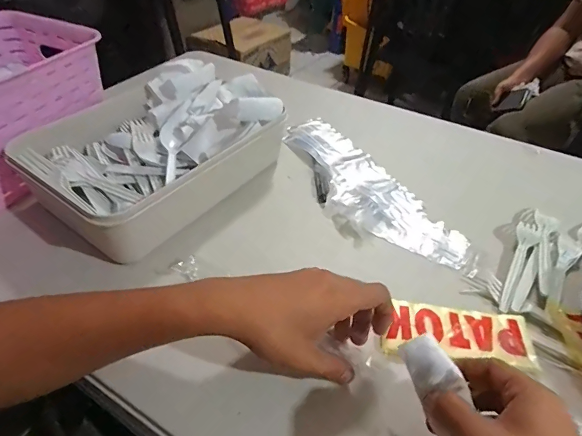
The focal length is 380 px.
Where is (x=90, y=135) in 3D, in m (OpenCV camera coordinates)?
(-0.246, -0.101, 0.461)

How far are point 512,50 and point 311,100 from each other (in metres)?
1.47

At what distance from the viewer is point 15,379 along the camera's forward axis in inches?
10.47

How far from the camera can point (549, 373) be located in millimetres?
316

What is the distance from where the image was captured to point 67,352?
0.27m

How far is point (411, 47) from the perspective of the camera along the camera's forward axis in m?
1.75

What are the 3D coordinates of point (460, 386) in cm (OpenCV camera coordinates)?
(11.2, 11.2, 25.3)

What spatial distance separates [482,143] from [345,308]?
0.47 metres

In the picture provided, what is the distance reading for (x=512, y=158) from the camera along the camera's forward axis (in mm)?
595

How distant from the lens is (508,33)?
1641mm

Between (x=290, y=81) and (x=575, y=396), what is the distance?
56.6cm

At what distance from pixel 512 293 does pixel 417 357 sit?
0.18m

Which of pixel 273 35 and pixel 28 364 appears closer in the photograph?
pixel 28 364

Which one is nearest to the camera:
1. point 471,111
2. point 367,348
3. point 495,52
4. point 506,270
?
point 367,348

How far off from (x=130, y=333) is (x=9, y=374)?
0.09 m

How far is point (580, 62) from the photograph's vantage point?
108.2 centimetres

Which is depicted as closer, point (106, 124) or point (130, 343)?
point (130, 343)

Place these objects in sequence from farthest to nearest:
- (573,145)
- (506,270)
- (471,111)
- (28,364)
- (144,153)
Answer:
(471,111), (573,145), (144,153), (506,270), (28,364)

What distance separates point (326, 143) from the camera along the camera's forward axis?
22.47 inches

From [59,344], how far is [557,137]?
1.19m

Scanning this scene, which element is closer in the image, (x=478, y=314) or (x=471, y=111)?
(x=478, y=314)

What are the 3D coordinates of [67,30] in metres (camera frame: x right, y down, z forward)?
(-0.303, -0.254, 0.511)

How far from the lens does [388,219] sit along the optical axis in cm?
45.3
